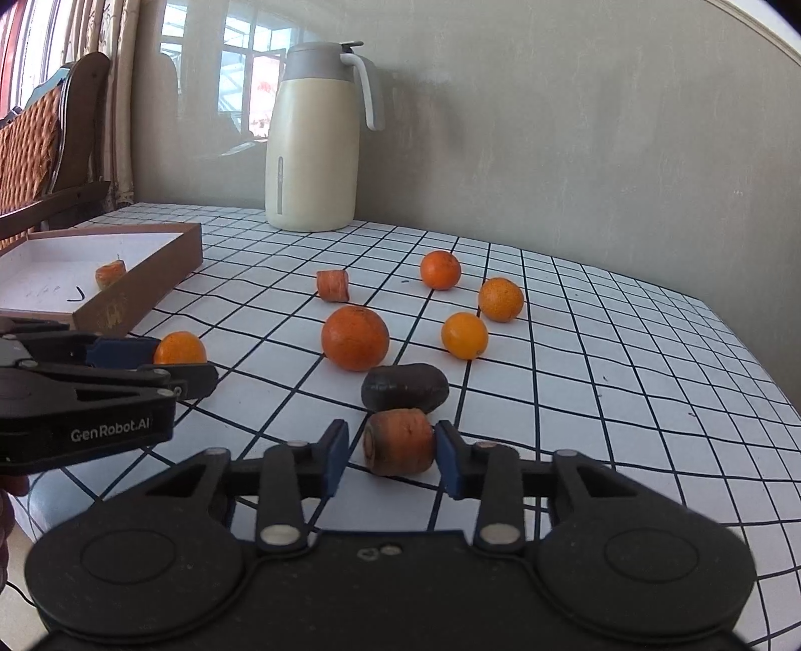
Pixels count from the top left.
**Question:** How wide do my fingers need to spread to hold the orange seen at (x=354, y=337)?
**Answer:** 4.2 centimetres.

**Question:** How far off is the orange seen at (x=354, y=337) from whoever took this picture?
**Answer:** 22.4 centimetres.

